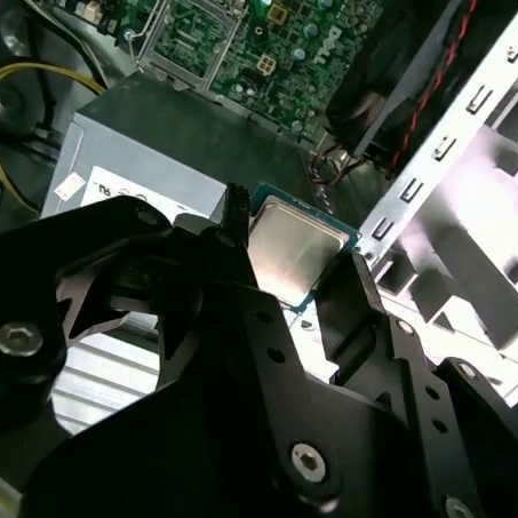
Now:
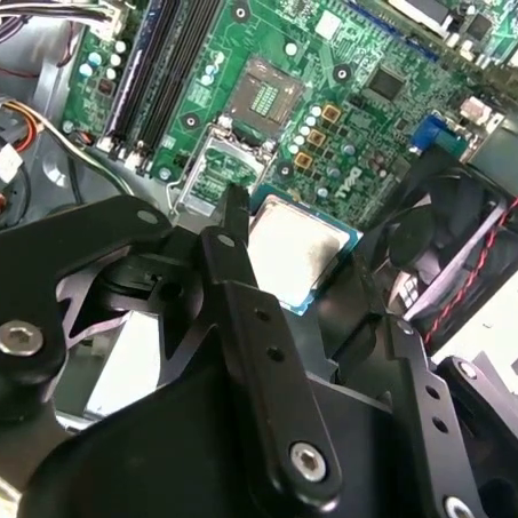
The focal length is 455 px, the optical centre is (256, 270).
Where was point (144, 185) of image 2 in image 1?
[109, 52]
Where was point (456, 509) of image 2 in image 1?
on the gripper
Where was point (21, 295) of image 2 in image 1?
on the gripper
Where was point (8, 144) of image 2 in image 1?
out of view
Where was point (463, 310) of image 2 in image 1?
[443, 99]
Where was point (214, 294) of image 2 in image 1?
on the gripper
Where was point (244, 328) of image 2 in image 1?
on the gripper
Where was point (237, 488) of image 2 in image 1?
on the gripper
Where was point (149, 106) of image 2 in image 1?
out of view
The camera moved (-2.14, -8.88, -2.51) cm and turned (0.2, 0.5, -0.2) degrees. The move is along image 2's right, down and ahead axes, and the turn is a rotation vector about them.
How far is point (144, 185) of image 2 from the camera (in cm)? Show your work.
Same point in image 1: (109, 52)
Lens distortion: small
Without the rotation = (109, 52) rotated by (-0.2, -0.5, 0.2) degrees = (106, 53)
Shift in y = 53 - 185 = -132 px
Pixels from centre = 53 - 270 = -217 px
Depth = (focal length · move down - pixels from centre · move ahead) / shift = (455 · (-8.88) - (-217) · (-2.51)) / (-132) = (-4040.4 - 544.67) / (-132) = -4585.07 / (-132) = 34.7 cm
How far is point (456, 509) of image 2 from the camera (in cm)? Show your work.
Same point in image 1: it moves with the camera, so can't triangulate
Depth ≈ 7.0 cm
